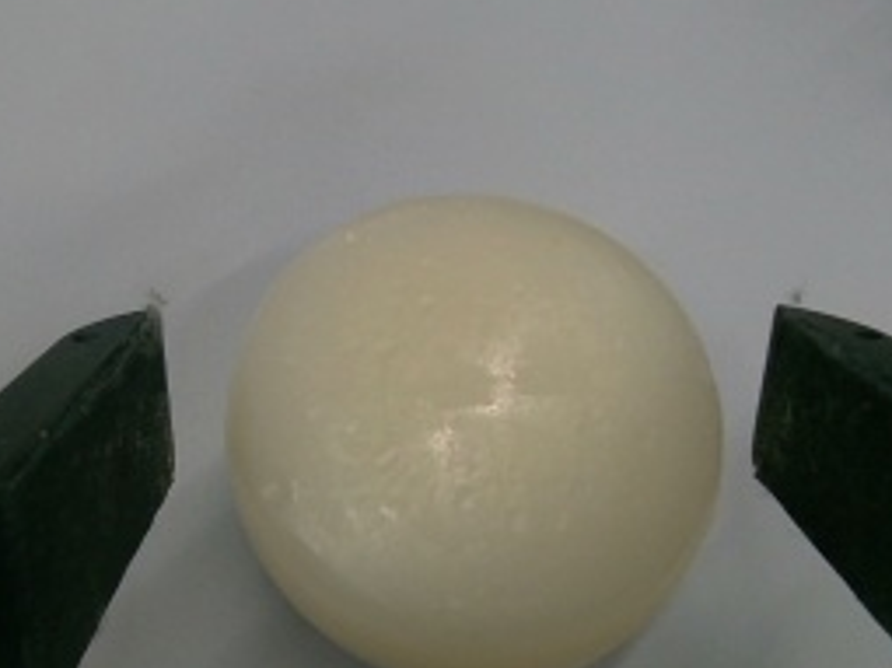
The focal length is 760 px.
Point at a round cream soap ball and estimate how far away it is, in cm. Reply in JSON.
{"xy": [473, 421], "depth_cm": 9.3}
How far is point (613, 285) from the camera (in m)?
0.104
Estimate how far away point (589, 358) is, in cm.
9.8
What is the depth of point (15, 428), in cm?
7.0
